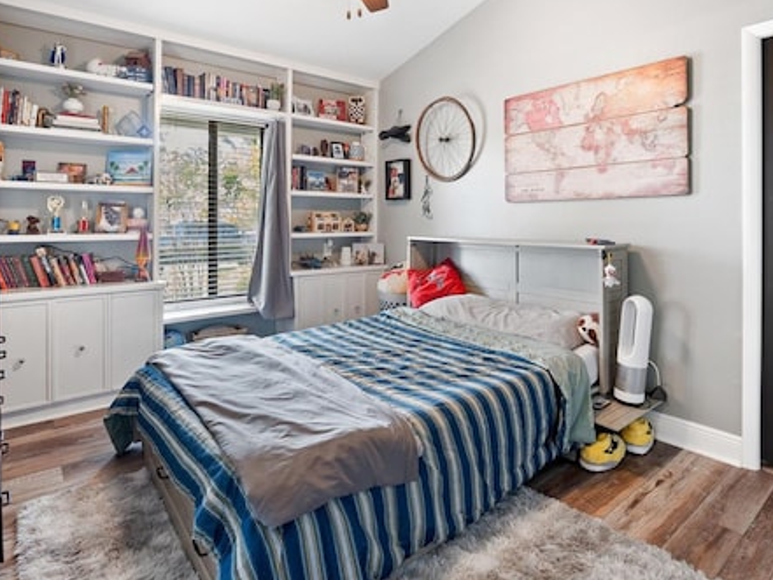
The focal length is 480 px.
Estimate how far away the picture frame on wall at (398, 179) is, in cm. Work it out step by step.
Opposite edges: (398, 158), (398, 201)
Physical size across the view ~ 39.9 cm
Size in pixels = 201 - 158 = 43 px
Distance from the camera = focal length * physical size / size in pixels = 480 * 39.9 / 43 = 445.4 cm
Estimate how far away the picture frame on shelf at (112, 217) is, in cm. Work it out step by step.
Opposite edges: (95, 217), (128, 217)
Physical size across the view ~ 23.7 cm
Size in pixels = 128 - 95 = 33 px
Distance from the camera = focal length * physical size / size in pixels = 480 * 23.7 / 33 = 344.7 cm
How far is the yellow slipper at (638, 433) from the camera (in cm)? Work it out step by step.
Opposite edges: (641, 417), (641, 455)
Physical size across the view ~ 20.7 cm
Size in pixels = 455 - 417 = 38 px
Distance from the camera = focal length * physical size / size in pixels = 480 * 20.7 / 38 = 261.5 cm
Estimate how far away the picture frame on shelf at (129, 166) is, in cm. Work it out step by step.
Opposite edges: (105, 168), (152, 168)
Physical size across the view ~ 34.3 cm
Size in pixels = 152 - 105 = 47 px
Distance from the camera = focal length * physical size / size in pixels = 480 * 34.3 / 47 = 350.3 cm
